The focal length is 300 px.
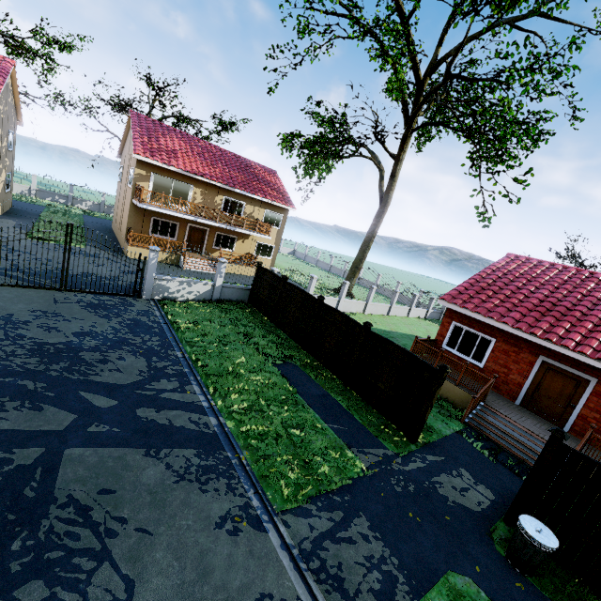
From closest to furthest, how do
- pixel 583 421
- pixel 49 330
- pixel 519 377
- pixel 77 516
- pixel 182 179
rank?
pixel 77 516 → pixel 49 330 → pixel 583 421 → pixel 519 377 → pixel 182 179

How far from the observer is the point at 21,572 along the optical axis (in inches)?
157

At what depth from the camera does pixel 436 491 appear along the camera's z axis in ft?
24.5

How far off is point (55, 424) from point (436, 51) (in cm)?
3225

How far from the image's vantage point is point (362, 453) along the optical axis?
26.4 feet

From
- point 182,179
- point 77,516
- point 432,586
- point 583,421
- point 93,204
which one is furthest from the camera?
point 93,204

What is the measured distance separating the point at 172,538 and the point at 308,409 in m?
4.88

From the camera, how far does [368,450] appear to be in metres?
8.23

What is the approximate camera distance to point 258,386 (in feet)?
31.7

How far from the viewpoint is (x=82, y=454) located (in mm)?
5828

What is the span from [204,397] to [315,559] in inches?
190

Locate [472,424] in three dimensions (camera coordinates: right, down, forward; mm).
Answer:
(6254, 4516, 10906)

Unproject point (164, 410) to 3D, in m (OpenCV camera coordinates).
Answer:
(-3.43, 2.79, 7.60)

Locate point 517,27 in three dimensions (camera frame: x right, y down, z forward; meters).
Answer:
(16.30, -20.45, 22.53)

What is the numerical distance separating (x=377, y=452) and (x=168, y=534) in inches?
215

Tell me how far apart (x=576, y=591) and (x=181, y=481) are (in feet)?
26.4

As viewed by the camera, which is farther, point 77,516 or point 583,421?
point 583,421

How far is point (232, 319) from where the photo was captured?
1458 cm

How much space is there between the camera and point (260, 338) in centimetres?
1291

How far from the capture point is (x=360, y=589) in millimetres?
4945

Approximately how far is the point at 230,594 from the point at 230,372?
6.12m

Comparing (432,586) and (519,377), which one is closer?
(432,586)

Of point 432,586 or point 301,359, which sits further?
point 301,359
